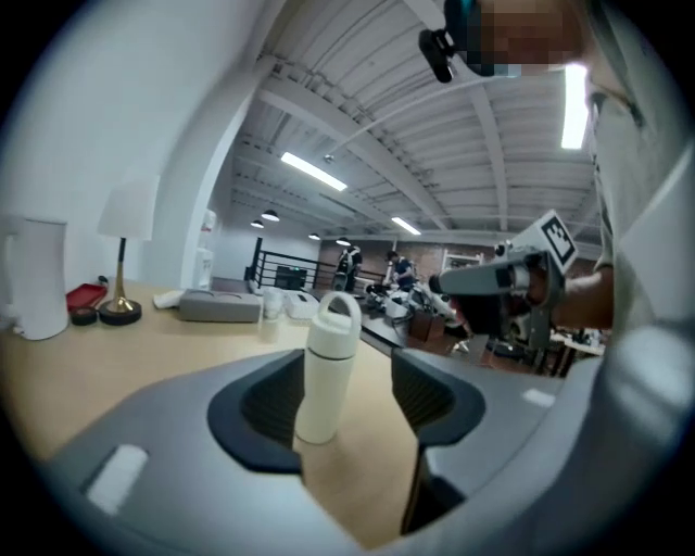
I'd like the distance from the camera to the cup at (326, 369). Use a full sentence. It may not be in the frame, in which case answer skip.
The distance between the lens and the cup at (326, 369) is 13.2 cm.
